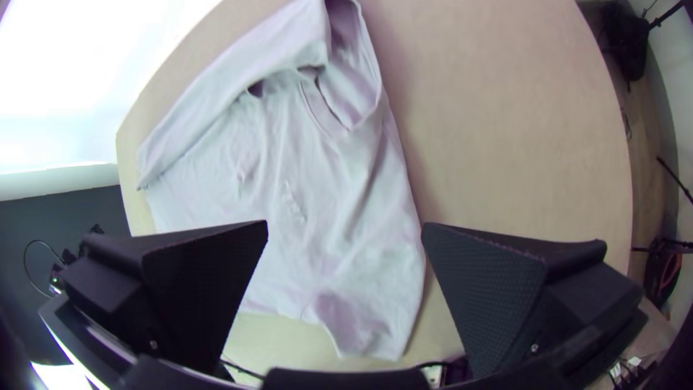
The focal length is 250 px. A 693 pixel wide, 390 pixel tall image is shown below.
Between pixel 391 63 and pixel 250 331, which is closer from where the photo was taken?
pixel 391 63

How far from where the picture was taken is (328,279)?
0.939 ft

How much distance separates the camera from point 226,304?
0.224 feet

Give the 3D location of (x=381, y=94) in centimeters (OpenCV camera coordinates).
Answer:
(3.7, -7.2, 24.7)

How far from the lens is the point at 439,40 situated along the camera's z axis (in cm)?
22.1

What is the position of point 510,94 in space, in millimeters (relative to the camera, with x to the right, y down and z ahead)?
(164, -70, 199)

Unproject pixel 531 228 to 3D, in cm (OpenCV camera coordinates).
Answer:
(19.4, 6.6, 19.8)

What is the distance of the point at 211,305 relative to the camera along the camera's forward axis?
61mm

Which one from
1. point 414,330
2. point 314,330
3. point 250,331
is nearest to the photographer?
point 414,330

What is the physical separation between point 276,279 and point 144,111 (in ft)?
1.787

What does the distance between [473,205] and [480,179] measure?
27mm

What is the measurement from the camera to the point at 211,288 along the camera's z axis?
0.062 m

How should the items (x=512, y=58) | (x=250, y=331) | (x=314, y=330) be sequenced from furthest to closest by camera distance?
(x=250, y=331), (x=314, y=330), (x=512, y=58)

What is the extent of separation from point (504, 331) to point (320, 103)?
0.267m

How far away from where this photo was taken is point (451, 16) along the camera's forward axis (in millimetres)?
212

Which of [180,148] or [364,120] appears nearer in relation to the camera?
[364,120]

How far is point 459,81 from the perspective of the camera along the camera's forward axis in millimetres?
219

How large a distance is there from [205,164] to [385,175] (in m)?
0.297

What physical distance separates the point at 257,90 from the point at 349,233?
21.8 cm

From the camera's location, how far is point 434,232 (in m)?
0.096

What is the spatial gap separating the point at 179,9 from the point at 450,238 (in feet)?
1.824

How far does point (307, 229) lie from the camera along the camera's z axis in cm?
29.5

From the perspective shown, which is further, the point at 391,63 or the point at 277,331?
the point at 277,331
